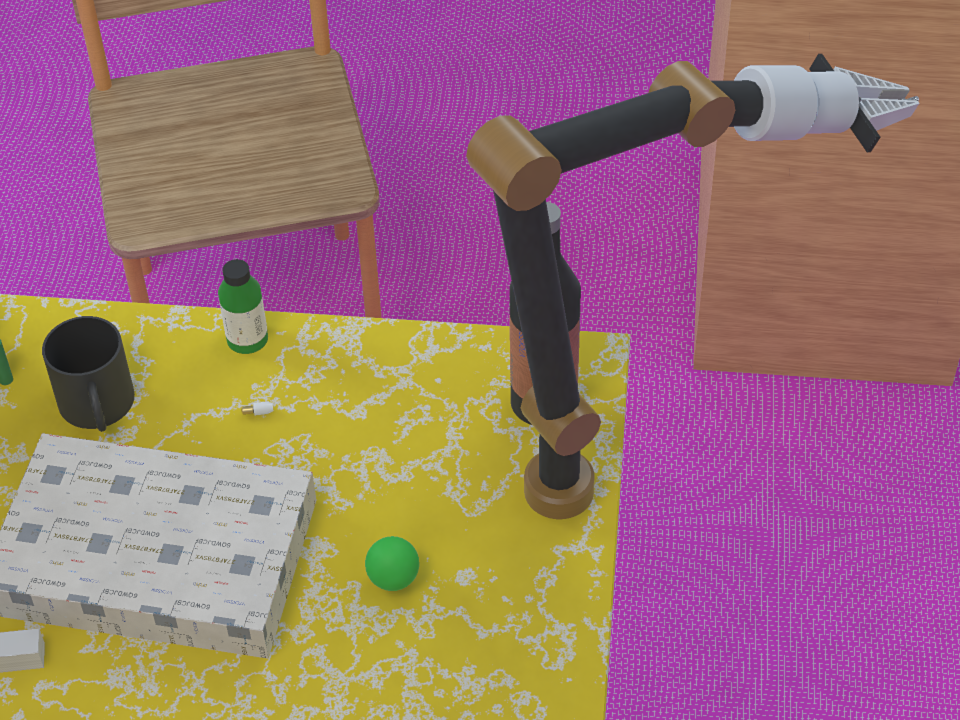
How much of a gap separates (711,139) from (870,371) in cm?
163.3

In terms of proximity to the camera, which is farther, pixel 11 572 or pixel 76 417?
pixel 76 417

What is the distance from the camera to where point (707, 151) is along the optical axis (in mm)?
3400

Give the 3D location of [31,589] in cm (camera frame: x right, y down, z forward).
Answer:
(-45.7, 23.4, 193.7)

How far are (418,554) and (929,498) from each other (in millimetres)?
1456

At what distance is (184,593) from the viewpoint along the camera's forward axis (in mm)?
1930

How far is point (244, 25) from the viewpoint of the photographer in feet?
13.32

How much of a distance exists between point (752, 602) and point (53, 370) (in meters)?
1.42

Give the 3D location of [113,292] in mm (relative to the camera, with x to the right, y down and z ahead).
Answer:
(-687, -127, 3563)

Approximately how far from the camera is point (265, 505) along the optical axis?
6.563 ft

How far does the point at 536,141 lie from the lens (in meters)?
1.64

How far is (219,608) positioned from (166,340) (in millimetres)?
423

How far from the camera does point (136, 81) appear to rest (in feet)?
10.68

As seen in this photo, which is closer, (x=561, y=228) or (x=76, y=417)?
(x=76, y=417)

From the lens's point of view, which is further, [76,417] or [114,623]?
[76,417]

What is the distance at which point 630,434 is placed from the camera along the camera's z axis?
10.894ft

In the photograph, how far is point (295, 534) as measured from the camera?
198.8cm
